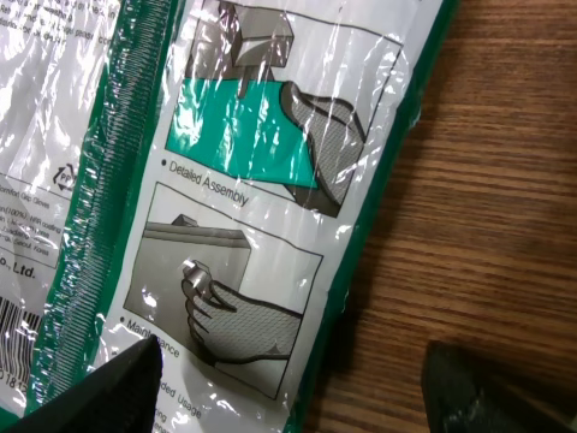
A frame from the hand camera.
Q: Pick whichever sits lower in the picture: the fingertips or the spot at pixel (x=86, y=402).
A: The spot at pixel (x=86, y=402) is lower in the picture.
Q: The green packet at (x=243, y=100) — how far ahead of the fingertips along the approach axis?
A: 2.3 cm or so.
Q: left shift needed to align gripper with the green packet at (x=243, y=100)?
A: Yes
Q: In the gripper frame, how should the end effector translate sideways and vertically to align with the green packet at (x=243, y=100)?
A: It's 1.1 cm left and 5.8 cm up in the gripper's frame.
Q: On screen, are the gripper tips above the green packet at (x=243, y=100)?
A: No.
